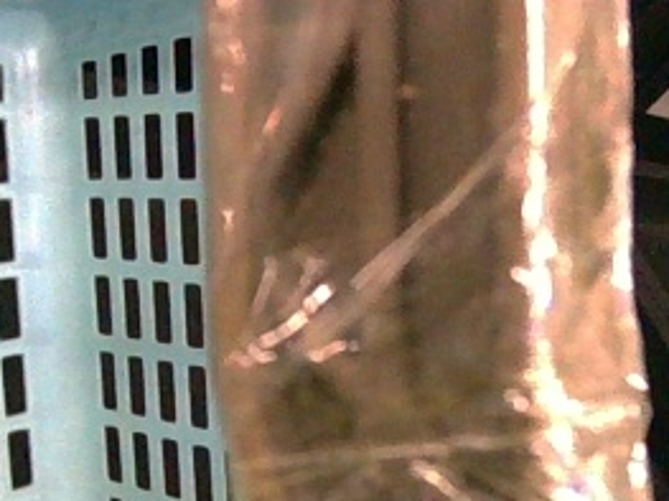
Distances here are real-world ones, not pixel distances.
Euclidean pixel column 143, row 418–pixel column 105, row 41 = 12.4 cm
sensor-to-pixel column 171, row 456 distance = 33.5 cm
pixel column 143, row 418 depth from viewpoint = 34.2 cm
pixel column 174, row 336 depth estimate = 32.6 cm
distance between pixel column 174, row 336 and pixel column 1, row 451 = 8.4 cm
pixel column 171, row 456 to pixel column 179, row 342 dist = 4.1 cm
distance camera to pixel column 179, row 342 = 32.4 cm
